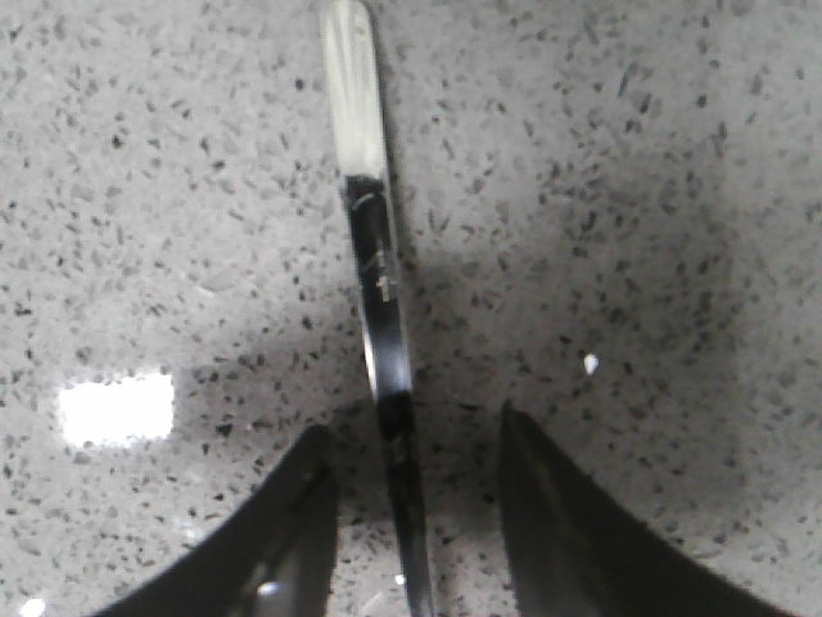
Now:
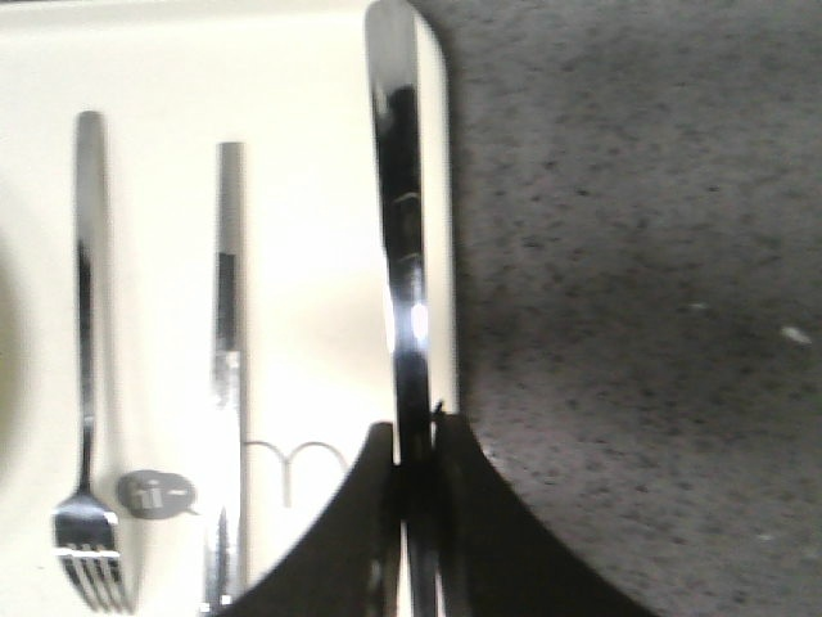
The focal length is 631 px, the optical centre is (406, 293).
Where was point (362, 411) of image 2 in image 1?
out of view
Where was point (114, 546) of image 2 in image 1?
out of view
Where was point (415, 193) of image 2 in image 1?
moved
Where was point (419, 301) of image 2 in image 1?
moved
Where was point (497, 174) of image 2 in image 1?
out of view
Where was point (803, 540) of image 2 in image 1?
out of view
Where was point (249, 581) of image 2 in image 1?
out of view
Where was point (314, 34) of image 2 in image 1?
out of view
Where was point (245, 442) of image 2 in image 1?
out of view
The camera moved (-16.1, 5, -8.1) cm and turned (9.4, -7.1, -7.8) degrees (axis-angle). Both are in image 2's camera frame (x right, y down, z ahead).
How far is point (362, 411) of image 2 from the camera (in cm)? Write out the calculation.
In image 1: out of view, so can't triangulate
Depth by eye ≈ 22.4 cm
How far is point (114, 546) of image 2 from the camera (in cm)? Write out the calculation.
In image 1: out of view, so can't triangulate
Depth by eye ≈ 23.3 cm
